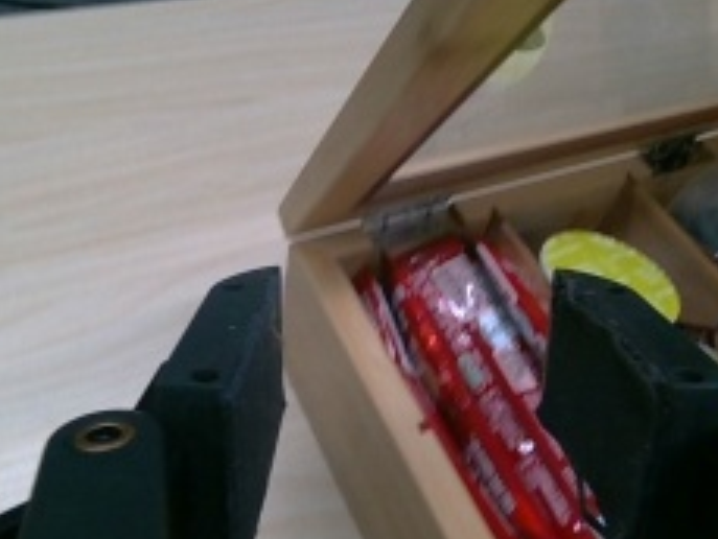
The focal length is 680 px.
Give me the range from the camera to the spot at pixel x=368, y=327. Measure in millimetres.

218

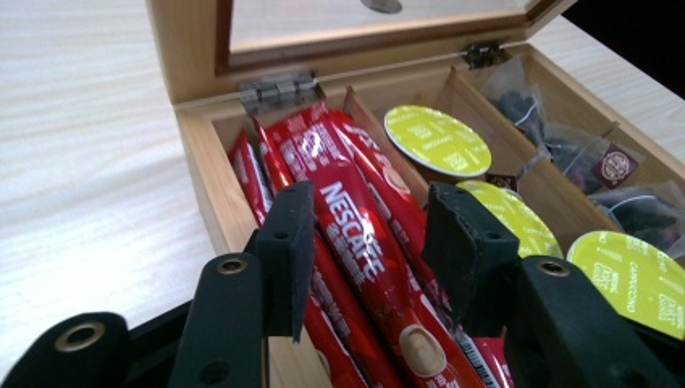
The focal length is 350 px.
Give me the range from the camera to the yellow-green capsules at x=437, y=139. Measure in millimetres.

160

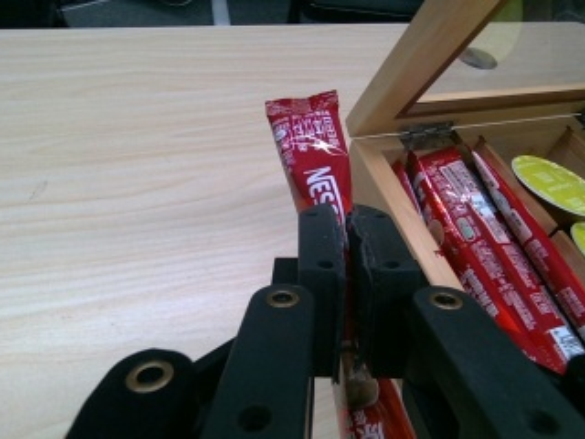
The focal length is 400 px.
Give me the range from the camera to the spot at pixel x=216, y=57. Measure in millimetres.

393

